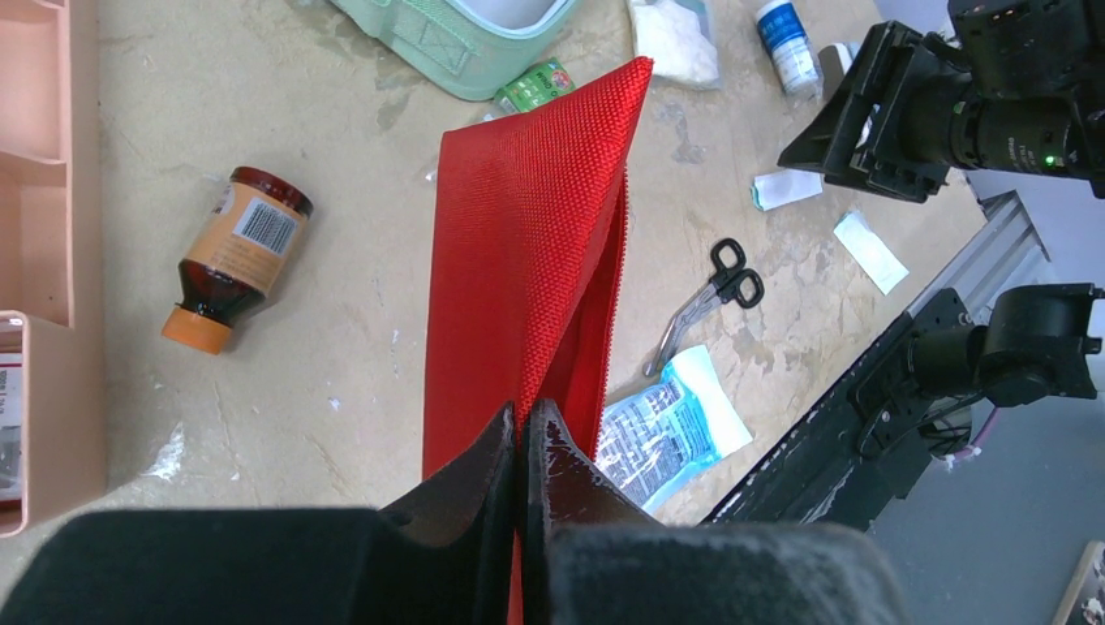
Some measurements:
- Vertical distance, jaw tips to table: 22.2 centimetres.
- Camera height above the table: 36.2 centimetres.
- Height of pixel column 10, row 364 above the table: 1.8 centimetres.
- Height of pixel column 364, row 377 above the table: 0.0 centimetres.
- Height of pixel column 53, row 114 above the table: 3.1 centimetres.
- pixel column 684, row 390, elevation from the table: 1.9 centimetres.
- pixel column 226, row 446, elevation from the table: 0.0 centimetres.
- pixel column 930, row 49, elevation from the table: 16.3 centimetres.
